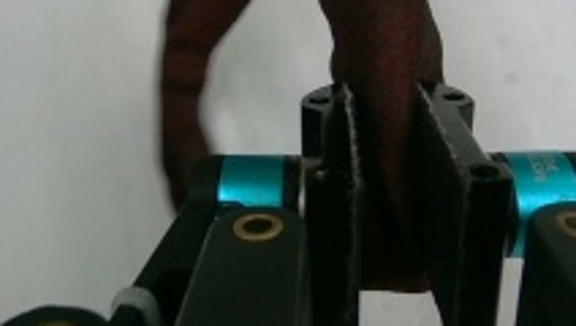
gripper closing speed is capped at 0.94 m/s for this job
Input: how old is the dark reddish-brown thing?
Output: can't tell from a photo
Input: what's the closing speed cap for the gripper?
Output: it's capped at 0.94 m/s.
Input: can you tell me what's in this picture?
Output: a black robot gripper with shiny teal parts is closed around something dark reddish-brown, against a plain pale background.
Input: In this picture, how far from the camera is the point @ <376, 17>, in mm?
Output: 92 mm
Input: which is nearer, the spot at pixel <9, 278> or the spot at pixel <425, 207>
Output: the spot at pixel <425, 207>
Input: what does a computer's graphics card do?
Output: it handles drawing images and video so they can be shown on a screen.
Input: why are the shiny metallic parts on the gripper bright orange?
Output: they're actually teal, not orange.
